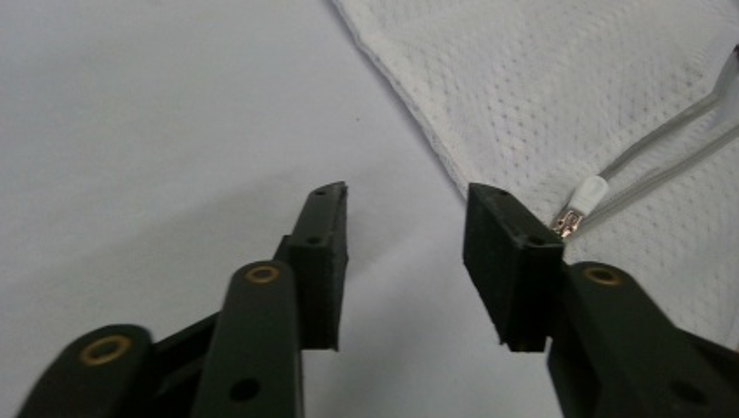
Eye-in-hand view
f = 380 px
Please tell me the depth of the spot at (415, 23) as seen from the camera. 16.4 cm
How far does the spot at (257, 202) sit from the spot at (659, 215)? 16.9 cm
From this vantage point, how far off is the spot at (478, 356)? 13.5 cm
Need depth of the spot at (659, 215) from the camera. 16.5 cm
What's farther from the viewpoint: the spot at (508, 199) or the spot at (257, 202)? the spot at (257, 202)
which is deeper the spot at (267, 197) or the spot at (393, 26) the spot at (393, 26)
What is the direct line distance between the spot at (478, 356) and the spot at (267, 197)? 9.3 cm
